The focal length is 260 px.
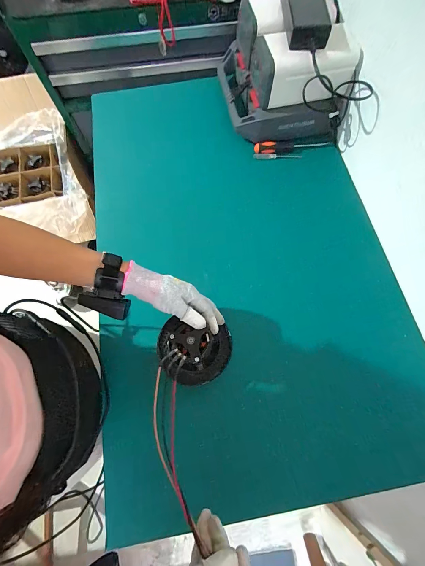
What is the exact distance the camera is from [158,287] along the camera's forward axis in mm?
362

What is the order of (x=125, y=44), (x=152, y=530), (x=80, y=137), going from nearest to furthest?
(x=152, y=530), (x=125, y=44), (x=80, y=137)

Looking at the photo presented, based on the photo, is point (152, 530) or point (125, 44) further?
point (125, 44)

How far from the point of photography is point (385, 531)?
2.508 feet

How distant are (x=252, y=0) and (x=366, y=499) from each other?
1432 mm

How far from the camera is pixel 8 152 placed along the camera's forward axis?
43.79 inches

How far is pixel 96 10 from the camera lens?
23.95 inches

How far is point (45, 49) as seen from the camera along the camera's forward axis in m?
0.66

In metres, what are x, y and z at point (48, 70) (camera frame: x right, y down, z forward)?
(-0.453, -0.589, 0.716)

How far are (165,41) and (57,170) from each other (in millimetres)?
676

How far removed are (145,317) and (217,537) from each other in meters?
0.34

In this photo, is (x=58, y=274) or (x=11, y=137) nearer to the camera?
(x=58, y=274)

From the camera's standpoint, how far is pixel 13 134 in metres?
1.09

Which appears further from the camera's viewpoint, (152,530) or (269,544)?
(269,544)

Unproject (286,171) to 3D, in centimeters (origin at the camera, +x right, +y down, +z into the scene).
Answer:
(18.5, -28.0, 64.7)

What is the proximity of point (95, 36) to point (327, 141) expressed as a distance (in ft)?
2.08

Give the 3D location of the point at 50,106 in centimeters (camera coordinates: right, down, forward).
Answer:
(-65.3, -70.9, 104.2)

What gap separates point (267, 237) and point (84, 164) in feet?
2.44

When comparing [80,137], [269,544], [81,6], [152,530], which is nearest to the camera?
[152,530]

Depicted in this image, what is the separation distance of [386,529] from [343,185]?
1.00m

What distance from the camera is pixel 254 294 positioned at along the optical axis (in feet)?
2.48

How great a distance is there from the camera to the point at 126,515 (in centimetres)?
41.0

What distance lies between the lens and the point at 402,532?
742 mm
